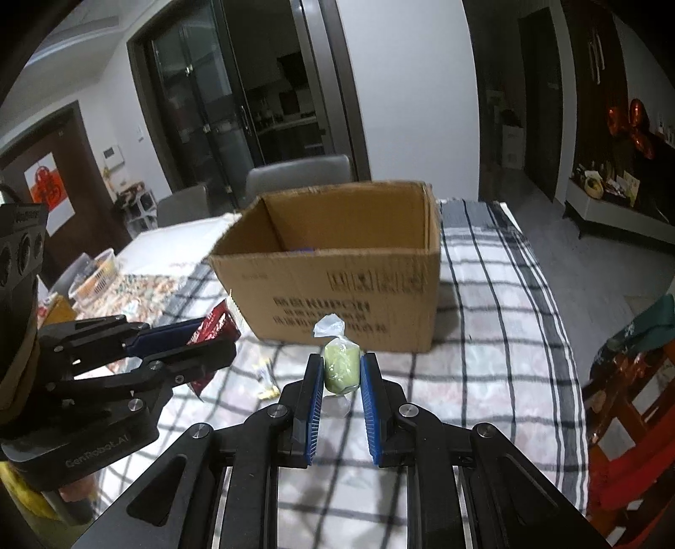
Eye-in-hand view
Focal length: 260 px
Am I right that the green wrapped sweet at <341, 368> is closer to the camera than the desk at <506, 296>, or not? Yes
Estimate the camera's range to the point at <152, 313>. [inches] 18.3 in
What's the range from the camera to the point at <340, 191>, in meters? 0.319 m
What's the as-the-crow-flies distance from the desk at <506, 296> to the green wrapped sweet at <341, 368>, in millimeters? 317 mm
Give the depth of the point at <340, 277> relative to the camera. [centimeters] 22.6 cm
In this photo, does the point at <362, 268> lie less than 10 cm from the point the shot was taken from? No
